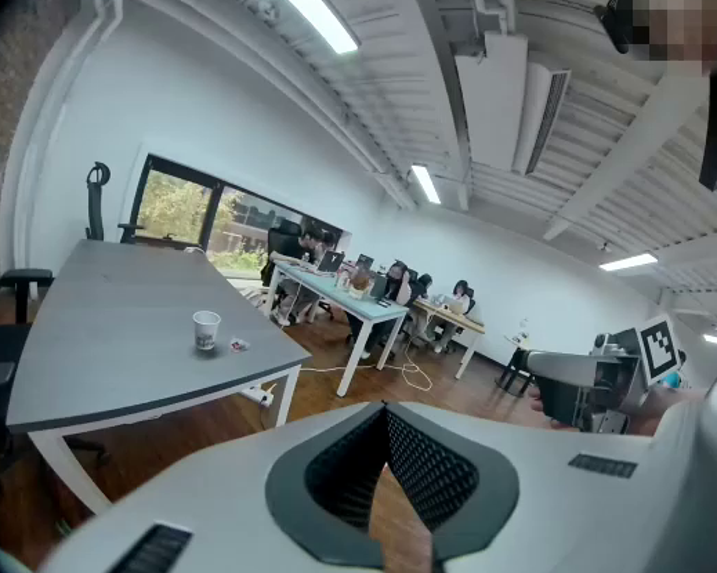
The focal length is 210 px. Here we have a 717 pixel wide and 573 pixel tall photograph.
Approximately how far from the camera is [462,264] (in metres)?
3.794

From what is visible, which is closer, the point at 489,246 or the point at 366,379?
the point at 366,379

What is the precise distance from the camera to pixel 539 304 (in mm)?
3037

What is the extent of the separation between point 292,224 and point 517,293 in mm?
3966

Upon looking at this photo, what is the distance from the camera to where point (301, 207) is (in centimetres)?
304.5

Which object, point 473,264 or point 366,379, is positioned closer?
point 366,379

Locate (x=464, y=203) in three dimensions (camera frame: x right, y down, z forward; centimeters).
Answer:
(194.3, -157.6, 343.4)

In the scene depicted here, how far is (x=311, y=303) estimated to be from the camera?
242.7 cm

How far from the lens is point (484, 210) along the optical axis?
3.616m

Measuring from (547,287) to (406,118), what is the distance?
147.64 inches

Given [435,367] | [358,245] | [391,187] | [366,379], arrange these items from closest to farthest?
1. [366,379]
2. [435,367]
3. [391,187]
4. [358,245]

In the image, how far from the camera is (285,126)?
7.285ft

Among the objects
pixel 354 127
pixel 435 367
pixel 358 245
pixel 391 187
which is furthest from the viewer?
pixel 358 245

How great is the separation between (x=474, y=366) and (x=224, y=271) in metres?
4.100

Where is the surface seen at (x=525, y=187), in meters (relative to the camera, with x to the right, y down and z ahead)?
(2.522, -1.587, 2.446)

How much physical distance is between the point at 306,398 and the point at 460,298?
2597 millimetres

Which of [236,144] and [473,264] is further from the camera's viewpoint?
[473,264]

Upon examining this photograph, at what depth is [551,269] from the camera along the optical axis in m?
2.951

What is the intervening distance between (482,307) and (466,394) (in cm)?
202.6

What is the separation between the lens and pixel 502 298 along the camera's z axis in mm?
3385

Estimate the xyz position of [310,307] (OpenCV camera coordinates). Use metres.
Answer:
(-0.617, 0.261, 2.636)

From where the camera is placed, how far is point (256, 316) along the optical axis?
817 mm

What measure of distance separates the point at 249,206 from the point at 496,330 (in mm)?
4543
